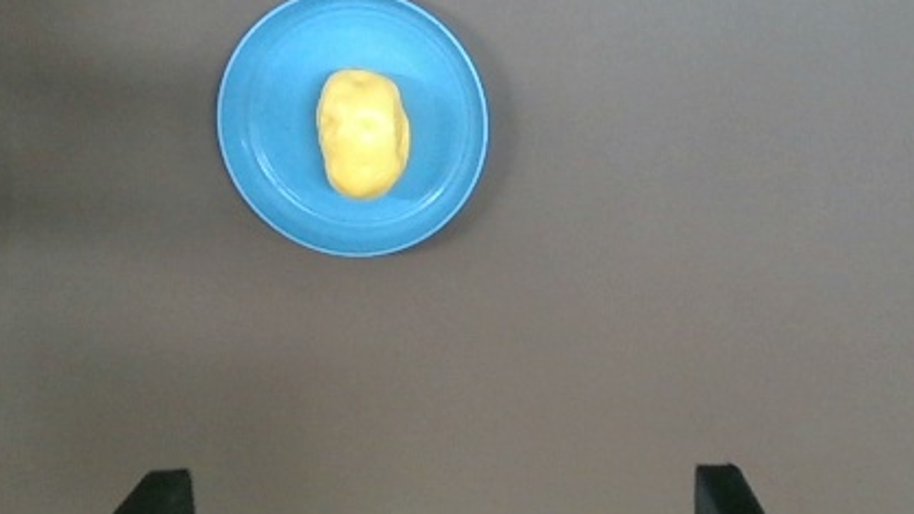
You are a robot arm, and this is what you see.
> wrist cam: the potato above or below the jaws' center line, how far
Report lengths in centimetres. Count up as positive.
3.6
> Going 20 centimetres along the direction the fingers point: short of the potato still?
yes
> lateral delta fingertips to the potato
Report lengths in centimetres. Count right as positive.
-7.9
